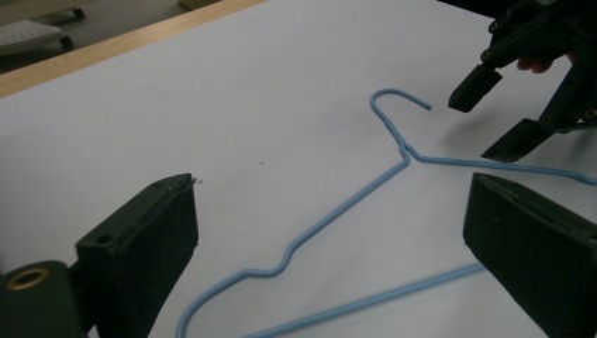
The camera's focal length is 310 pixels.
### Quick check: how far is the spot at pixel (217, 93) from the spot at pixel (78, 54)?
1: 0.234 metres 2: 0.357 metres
1

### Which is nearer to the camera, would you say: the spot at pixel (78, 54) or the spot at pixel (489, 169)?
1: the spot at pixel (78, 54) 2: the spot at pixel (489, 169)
2

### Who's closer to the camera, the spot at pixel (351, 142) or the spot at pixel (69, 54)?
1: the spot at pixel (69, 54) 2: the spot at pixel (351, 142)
2

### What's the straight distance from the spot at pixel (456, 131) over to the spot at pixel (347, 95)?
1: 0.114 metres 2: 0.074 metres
1

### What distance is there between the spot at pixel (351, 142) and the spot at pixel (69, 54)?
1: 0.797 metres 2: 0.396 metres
2

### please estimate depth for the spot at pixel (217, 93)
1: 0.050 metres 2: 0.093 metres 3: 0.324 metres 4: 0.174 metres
3

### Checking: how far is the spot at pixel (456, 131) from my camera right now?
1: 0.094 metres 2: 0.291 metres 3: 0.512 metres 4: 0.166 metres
2

